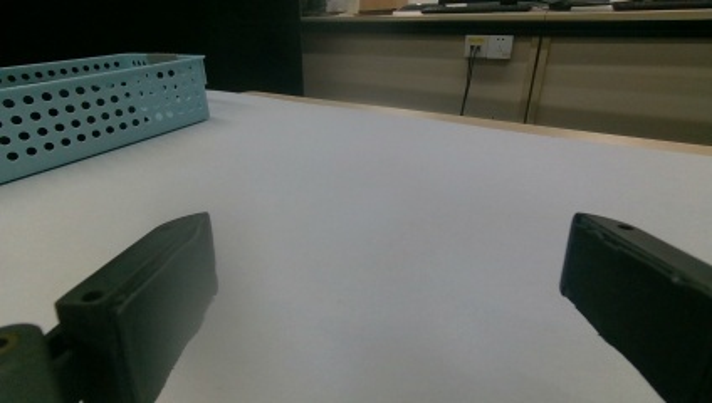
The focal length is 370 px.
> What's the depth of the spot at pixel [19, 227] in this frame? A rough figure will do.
That's 28 cm.
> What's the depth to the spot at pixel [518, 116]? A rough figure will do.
The spot at pixel [518, 116] sits about 143 cm away.
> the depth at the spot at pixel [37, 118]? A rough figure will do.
That's 35 cm.
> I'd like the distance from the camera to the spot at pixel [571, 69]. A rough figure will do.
The spot at pixel [571, 69] sits about 129 cm away.
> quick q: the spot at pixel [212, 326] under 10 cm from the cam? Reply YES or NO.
NO
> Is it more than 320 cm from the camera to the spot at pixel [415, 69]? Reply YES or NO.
NO
